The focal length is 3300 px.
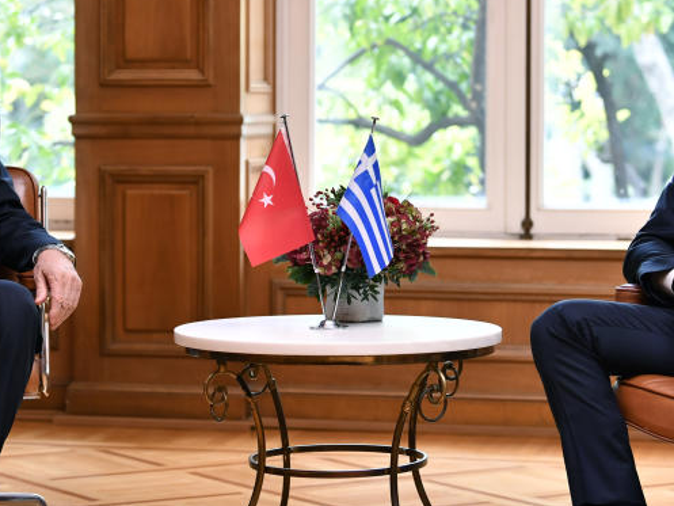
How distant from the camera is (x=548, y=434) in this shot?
10.5 metres

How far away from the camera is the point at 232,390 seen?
1095cm

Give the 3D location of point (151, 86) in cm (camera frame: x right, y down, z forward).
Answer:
(-61, -55, 1088)

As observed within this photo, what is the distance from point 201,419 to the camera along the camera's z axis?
428 inches

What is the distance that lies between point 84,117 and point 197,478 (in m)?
2.20

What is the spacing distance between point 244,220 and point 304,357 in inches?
30.9

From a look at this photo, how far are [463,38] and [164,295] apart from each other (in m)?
1.36

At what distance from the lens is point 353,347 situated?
6290 millimetres

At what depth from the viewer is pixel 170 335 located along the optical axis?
1095 centimetres

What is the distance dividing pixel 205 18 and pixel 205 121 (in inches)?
13.4

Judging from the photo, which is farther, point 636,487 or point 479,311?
point 479,311

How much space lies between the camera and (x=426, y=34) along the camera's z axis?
11247mm

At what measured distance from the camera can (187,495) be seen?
860 cm

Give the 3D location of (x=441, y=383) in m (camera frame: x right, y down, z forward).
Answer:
(0.21, 0.26, 6.62)

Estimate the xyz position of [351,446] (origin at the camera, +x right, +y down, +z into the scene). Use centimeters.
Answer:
(3, 42, 718)

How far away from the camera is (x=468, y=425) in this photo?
10616 mm

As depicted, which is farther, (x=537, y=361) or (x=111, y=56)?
(x=111, y=56)

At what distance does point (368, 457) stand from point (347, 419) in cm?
113

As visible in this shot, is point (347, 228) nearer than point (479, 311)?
Yes

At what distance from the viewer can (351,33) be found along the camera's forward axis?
11368 mm

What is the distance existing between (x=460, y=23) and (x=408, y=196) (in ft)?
2.00
